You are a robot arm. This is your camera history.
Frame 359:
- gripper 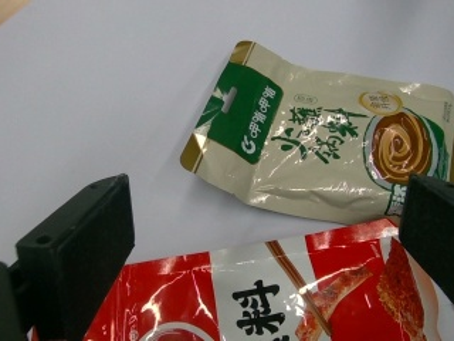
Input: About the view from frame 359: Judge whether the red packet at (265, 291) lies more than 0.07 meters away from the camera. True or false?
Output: true
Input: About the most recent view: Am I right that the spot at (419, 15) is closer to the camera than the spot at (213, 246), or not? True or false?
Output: false
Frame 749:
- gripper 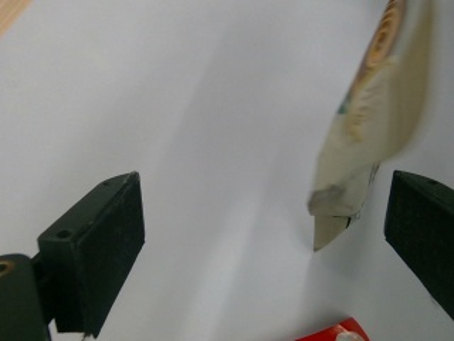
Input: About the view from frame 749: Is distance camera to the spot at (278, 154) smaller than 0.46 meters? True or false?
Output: true
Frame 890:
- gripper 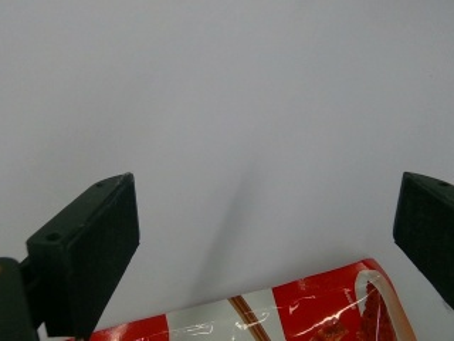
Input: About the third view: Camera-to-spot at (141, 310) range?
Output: 0.170 meters
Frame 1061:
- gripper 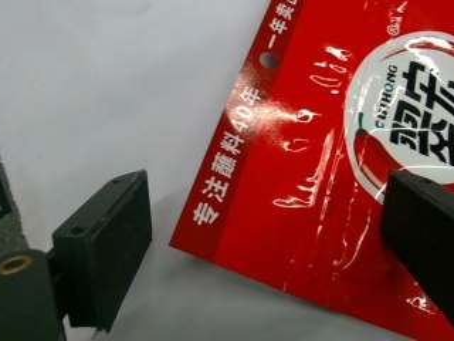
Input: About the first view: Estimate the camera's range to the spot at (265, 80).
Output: 0.235 meters
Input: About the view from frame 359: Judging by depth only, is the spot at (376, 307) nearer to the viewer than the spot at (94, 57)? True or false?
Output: true
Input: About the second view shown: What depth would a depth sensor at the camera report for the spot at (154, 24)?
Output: 0.305 meters
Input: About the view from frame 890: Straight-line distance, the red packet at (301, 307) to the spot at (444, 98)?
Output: 0.167 meters
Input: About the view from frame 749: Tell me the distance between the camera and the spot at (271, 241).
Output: 0.211 meters
